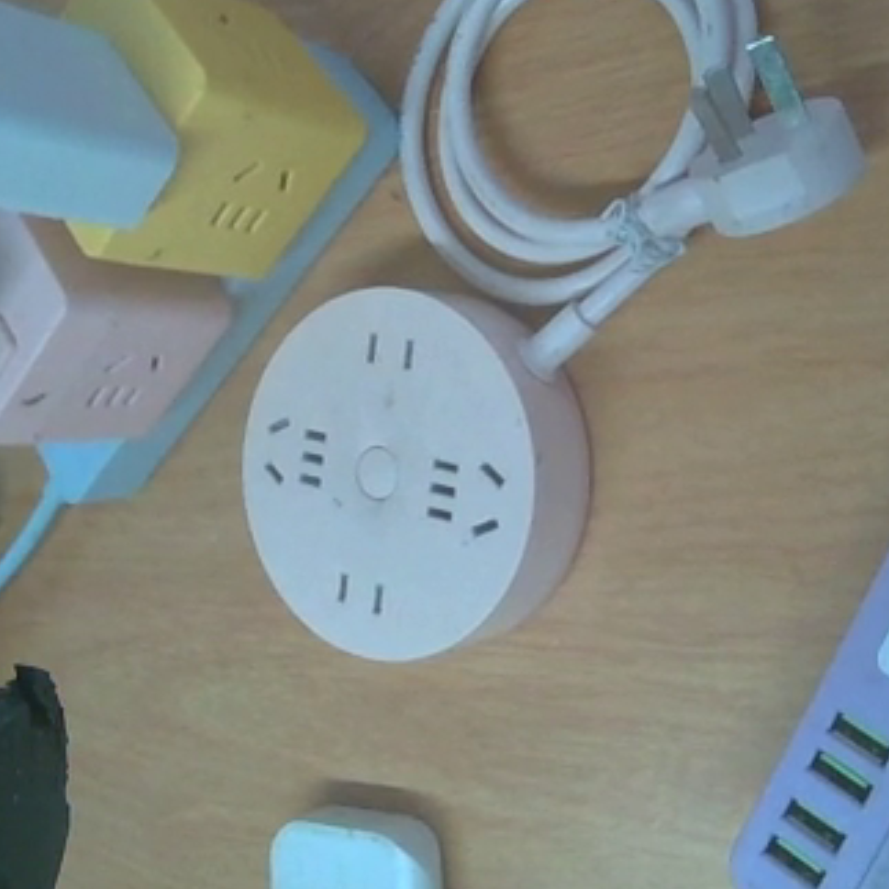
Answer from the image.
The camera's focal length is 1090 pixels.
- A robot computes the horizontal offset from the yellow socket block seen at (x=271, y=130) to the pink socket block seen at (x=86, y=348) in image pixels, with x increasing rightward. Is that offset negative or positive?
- negative
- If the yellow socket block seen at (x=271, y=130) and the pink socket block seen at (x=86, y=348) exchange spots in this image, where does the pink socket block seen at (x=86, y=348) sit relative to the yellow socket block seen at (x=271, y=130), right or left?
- right
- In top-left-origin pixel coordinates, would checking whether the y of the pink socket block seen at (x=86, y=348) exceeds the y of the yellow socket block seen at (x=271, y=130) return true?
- yes
